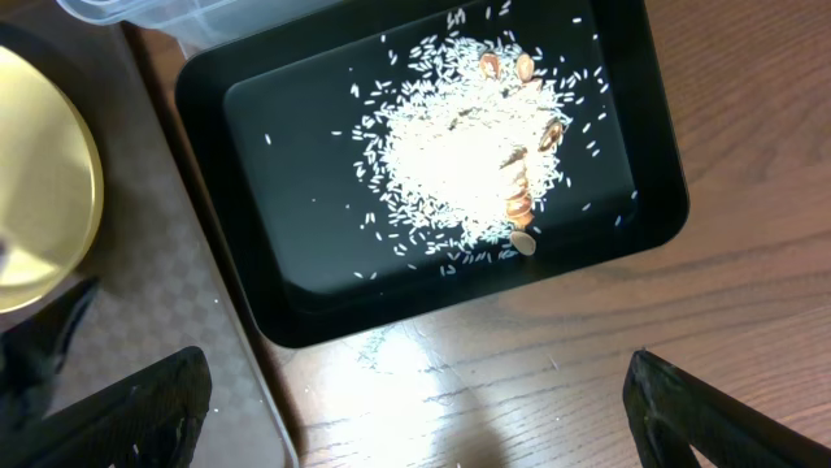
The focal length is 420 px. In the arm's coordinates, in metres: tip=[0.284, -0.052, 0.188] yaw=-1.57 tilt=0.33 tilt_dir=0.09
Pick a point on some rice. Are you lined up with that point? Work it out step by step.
Rice: pixel (455, 170)
Where the gripper would land: (421, 253)
Offset right in the image ≈ 0.022 m
Offset up in the image ≈ 0.057 m
Image right, in the arm's axes = (cos(yaw), sin(yaw)) = (cos(-1.57), sin(-1.57)) = (0.001, -1.000)
Image up, in the arm's axes = (-sin(yaw), cos(yaw)) = (1.000, 0.001)
Move = offset right * image right + offset up * image up = 0.022 * (0.001, -1.000) + 0.057 * (1.000, 0.001) = (0.057, -0.022) m
Target = tip + move = (0.284, -0.052) + (0.057, -0.022) = (0.341, -0.074) m
Distance to move = sqrt(0.057^2 + (-0.022)^2) = 0.061 m
Lined up (within 0.02 m)? 0.061 >= 0.02, so no
